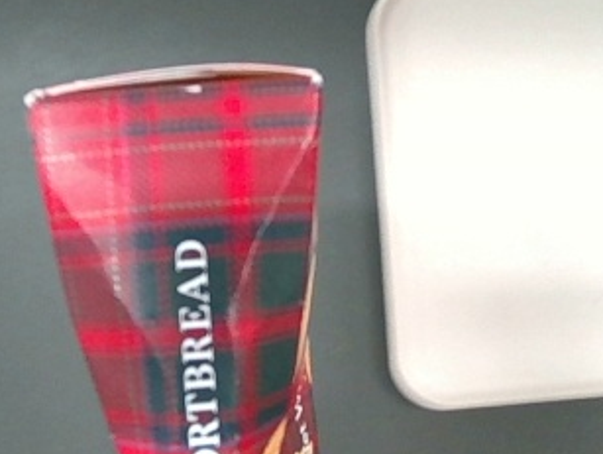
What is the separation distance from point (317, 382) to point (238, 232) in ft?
1.303

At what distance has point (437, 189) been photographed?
0.474 metres

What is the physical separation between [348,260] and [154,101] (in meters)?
0.385

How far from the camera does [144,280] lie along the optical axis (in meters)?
0.101

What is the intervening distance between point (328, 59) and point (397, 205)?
0.098m

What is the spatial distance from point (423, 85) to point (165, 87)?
38.5 cm

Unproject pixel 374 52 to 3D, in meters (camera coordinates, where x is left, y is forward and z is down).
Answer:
(-0.043, 0.465, -0.104)

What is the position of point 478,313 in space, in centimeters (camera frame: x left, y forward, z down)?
(-11.1, 48.1, 5.5)

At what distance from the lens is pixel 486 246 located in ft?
1.566

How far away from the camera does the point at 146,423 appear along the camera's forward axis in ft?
0.340

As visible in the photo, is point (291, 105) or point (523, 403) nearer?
point (291, 105)

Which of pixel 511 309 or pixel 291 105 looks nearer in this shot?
pixel 291 105

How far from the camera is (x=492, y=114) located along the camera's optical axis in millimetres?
470

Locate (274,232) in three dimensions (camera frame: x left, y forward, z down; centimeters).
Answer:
(0.4, 10.5, 0.1)

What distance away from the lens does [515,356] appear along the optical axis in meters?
0.484

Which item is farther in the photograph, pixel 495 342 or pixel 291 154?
pixel 495 342

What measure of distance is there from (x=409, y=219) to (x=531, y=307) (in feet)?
0.314

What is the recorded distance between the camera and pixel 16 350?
0.482 m

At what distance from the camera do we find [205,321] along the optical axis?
0.102 metres

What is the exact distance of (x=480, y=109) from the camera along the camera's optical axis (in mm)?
470

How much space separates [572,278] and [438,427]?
0.127 m
